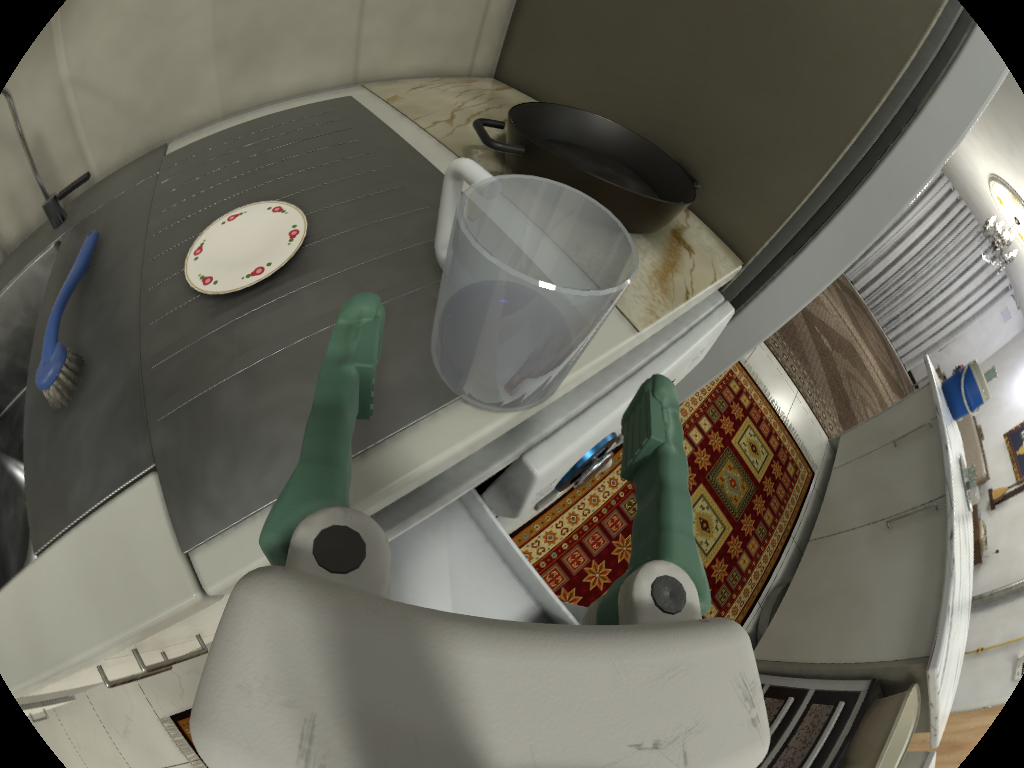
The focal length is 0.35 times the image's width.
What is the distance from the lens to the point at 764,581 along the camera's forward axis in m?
1.134

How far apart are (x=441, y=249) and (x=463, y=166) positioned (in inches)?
2.71

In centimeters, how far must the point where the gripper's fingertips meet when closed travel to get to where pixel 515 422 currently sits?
10.8

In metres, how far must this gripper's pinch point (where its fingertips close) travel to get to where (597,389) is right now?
0.187

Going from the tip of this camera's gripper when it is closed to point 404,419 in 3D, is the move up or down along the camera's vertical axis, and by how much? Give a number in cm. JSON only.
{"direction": "down", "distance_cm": 2.9}

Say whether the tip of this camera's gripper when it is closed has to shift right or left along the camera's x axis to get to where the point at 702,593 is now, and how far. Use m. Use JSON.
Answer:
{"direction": "right", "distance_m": 0.043}

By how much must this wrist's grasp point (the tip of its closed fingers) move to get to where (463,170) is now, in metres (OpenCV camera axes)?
(-0.026, -0.104, 0.026)

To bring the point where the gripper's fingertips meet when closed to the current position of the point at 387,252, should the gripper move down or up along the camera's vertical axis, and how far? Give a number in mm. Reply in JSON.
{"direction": "up", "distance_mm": 96}

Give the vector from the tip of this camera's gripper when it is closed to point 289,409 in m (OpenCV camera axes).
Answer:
(-0.133, 0.023, 0.046)

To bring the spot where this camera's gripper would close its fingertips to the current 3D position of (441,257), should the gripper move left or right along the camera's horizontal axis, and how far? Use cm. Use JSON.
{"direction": "left", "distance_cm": 4.8}

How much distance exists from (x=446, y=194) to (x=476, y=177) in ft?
0.111

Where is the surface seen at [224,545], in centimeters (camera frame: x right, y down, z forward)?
(-16.0, 9.0, 13.7)

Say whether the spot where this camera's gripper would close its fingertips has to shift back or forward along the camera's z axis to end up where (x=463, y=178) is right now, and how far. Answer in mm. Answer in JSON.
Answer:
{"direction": "forward", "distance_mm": 30}

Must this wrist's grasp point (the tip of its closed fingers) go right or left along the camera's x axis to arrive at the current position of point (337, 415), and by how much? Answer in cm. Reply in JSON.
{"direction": "left", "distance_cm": 4.2}

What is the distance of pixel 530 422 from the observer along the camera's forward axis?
27.5 centimetres

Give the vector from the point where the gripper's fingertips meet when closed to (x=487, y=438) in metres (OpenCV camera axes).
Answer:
(-0.016, 0.042, 0.086)

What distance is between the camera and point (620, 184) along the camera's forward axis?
411 mm

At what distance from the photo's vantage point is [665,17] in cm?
28.3

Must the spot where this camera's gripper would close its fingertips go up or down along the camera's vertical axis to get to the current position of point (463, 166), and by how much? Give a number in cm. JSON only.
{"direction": "up", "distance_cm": 10.7}
